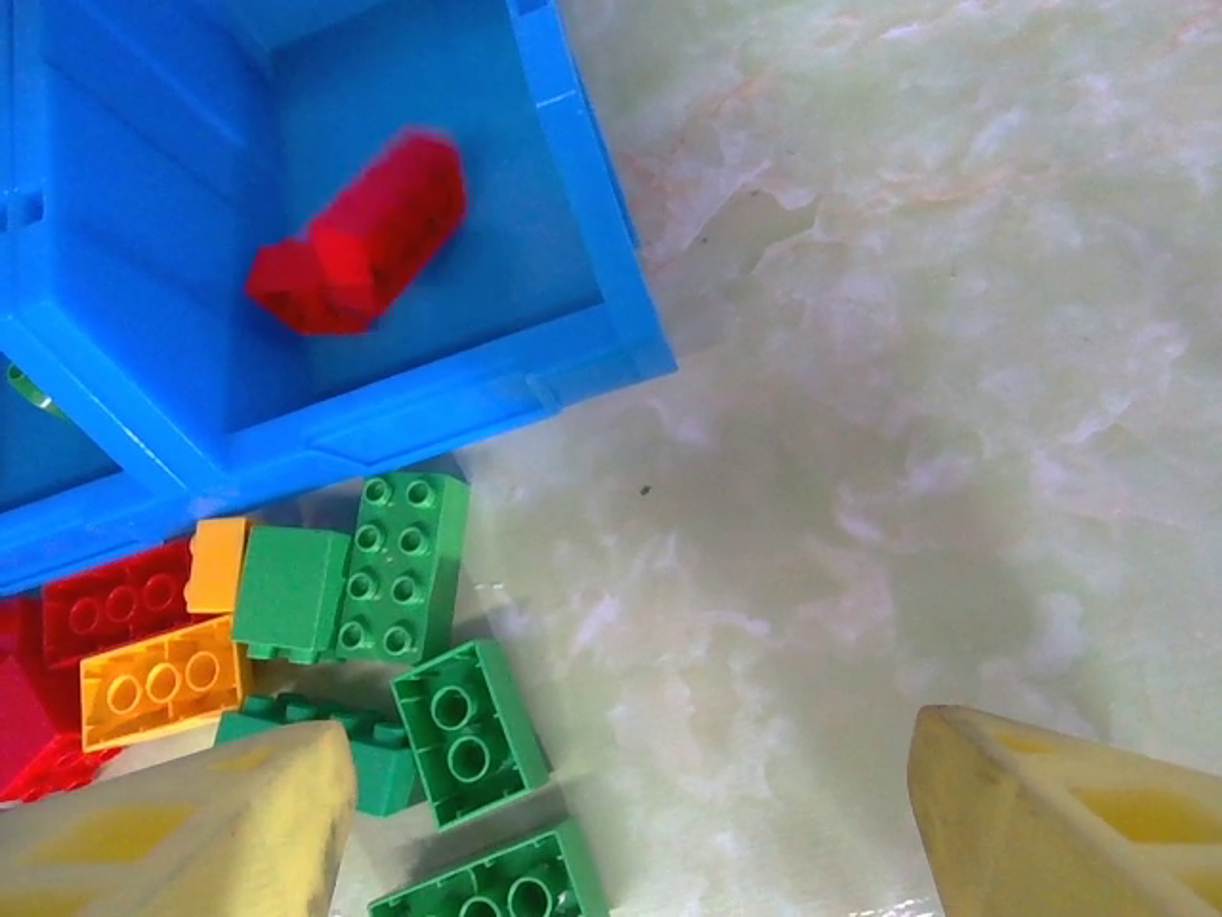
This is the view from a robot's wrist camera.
Operator: If you stood behind the camera looking the way it points, which hand would be on the side of the red bricks: right or left?
Robot: left
Operator: If this photo were placed immediately to the right of another photo, would the red bricks be closer to the join than to this photo's outer edge?
Robot: yes
